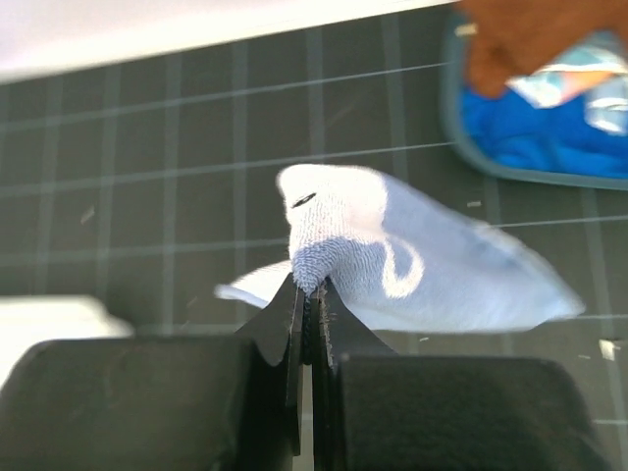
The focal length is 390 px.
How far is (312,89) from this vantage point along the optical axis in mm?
522

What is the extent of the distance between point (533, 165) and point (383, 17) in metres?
0.29

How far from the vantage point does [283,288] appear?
0.388ft

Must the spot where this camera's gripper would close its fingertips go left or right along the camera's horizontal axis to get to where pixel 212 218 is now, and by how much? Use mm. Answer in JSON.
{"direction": "left", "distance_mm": 138}

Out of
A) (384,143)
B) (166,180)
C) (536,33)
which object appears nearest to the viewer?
(536,33)

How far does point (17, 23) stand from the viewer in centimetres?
54.3

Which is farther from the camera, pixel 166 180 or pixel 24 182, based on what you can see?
pixel 24 182

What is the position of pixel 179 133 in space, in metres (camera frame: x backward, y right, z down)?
(-0.552, -0.197, -0.146)

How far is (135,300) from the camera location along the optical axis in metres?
0.53

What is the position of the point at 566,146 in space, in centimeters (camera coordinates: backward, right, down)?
(-39.8, 26.3, -9.3)

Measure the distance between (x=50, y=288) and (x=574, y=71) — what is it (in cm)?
72.0

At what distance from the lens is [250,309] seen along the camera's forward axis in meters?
0.50

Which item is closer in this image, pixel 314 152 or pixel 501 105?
pixel 501 105

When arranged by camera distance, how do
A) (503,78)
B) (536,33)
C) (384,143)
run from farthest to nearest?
1. (384,143)
2. (503,78)
3. (536,33)

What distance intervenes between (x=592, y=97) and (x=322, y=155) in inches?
11.98

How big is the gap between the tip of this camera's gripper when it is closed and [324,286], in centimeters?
2.6

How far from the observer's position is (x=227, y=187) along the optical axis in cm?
52.6

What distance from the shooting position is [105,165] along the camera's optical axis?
1.866 ft

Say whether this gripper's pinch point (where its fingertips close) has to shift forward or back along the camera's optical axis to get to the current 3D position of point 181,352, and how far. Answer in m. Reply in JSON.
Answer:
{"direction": "back", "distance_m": 0.116}

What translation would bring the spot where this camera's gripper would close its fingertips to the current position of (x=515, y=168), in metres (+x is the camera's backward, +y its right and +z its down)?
(-0.239, 0.206, -0.086)

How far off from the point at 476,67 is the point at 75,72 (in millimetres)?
594

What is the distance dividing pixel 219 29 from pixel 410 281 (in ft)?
1.71

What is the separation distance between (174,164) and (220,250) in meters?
0.15

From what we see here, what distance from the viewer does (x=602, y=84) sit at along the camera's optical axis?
395mm

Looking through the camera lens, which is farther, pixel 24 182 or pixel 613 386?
pixel 24 182

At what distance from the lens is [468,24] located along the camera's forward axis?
40.6 cm

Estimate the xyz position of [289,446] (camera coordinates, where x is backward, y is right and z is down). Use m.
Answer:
(-0.075, -0.005, 0.042)
